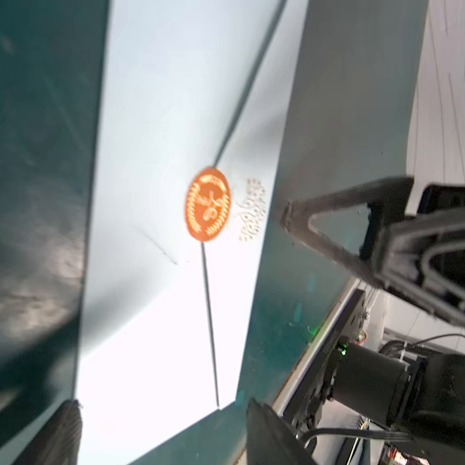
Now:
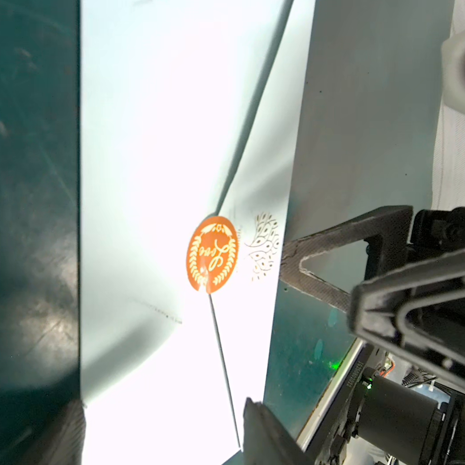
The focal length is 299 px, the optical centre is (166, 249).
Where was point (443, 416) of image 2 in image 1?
[409, 377]
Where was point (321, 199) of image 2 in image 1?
[305, 165]
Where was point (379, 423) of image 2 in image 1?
[352, 385]
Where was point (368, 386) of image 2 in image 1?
[343, 352]
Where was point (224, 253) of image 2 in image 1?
[218, 206]
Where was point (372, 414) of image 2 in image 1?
[345, 377]
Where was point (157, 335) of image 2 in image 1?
[149, 276]
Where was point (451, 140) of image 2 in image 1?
[427, 124]
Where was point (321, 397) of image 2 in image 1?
[300, 361]
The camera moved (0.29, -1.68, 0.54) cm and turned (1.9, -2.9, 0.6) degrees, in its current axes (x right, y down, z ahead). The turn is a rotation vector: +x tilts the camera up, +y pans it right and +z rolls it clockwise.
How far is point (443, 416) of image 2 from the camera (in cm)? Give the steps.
Same point in image 1: (409, 377)
Lens distortion: small, but non-square pixels can throw off triangulation
Depth ~ 26.7 cm
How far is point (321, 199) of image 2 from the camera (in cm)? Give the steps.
Same point in image 1: (305, 165)
Lens distortion: small, but non-square pixels can throw off triangulation
Depth ~ 18.6 cm
